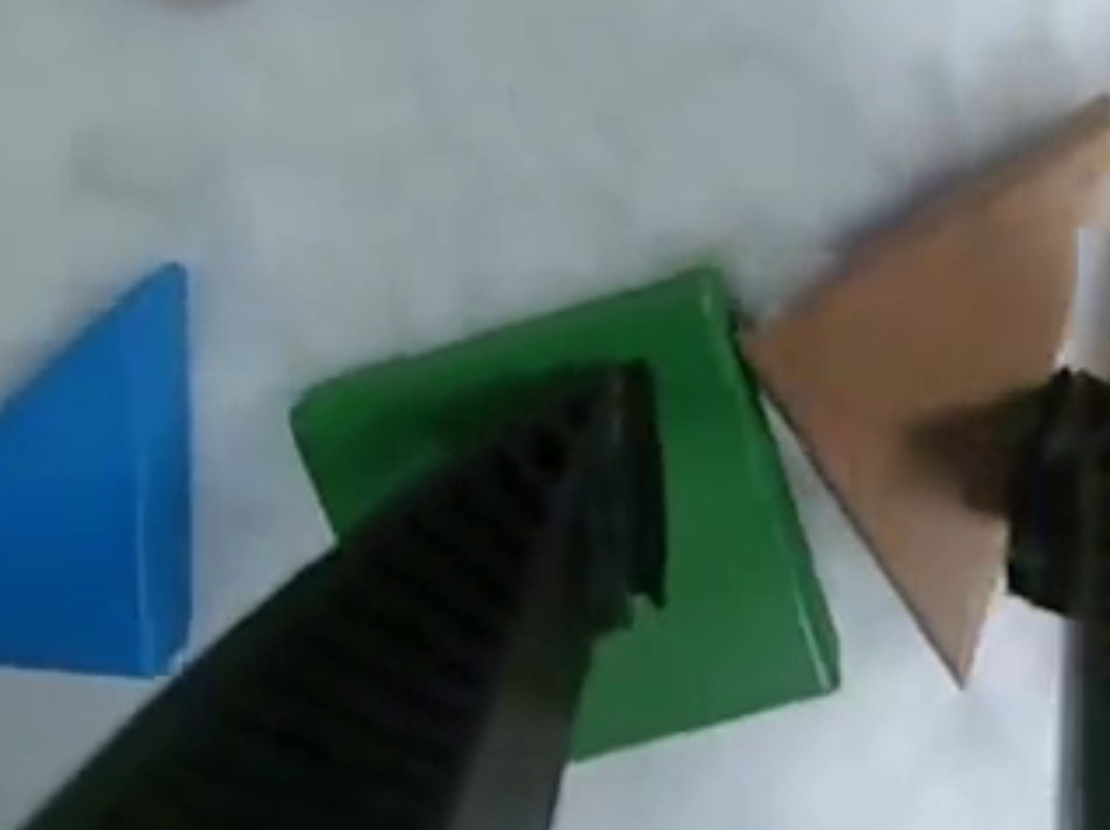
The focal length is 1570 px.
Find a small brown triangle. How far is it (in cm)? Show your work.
Position in the image: (936, 351)
Edges: (778, 310), (1032, 390)
Span in the image = sqrt((1032 - 778)**2 + (390 - 310)**2) = 266 px
Physical span ~ 2.0 cm
Depth = focal length * physical span / span in the image = 1570 * 2.0 / 266 = 11.8 cm
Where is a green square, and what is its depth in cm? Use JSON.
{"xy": [737, 597], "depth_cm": 12.4}
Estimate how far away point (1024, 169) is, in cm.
11.7
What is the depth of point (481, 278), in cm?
12.5
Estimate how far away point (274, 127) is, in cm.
12.4
